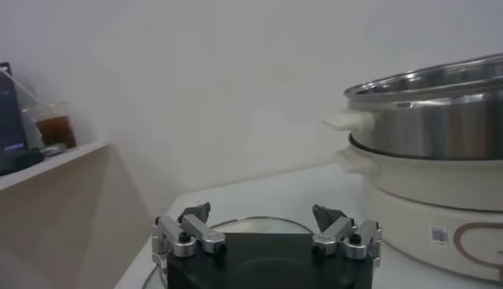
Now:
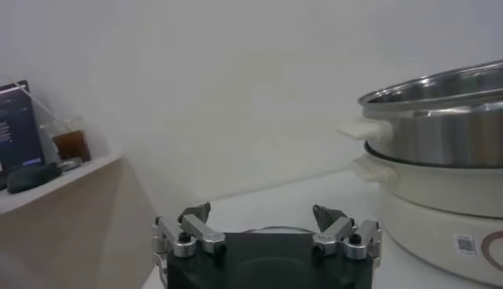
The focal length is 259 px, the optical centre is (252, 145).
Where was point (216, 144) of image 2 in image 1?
[205, 133]
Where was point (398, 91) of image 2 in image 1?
[384, 85]
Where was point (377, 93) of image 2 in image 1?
[364, 85]
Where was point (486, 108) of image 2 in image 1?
[466, 100]
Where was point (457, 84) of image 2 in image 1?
[442, 79]
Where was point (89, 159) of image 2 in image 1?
[74, 145]
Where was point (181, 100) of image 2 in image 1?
[169, 88]
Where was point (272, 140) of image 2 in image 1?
[261, 130]
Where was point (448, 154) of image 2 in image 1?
[428, 146]
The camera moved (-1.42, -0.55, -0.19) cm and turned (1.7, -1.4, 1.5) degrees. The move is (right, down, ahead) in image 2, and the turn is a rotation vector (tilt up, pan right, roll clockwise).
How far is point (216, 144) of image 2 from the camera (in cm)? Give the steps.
In image 1: (205, 133)
Lens distortion: small
With the camera's turn undone = (205, 133) rotated by (-1.7, 1.4, -1.5) degrees = (211, 142)
Parallax in x = 211 - 216 = -5 px, too small to triangulate
Estimated depth ≈ 72.9 cm
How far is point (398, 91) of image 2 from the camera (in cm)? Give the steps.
In image 1: (384, 85)
Lens distortion: small
With the camera's turn undone = (384, 85) rotated by (-1.7, 1.4, -1.5) degrees = (390, 89)
Parallax in x = 390 - 398 = -8 px, too small to triangulate
Estimated depth ≈ 46.6 cm
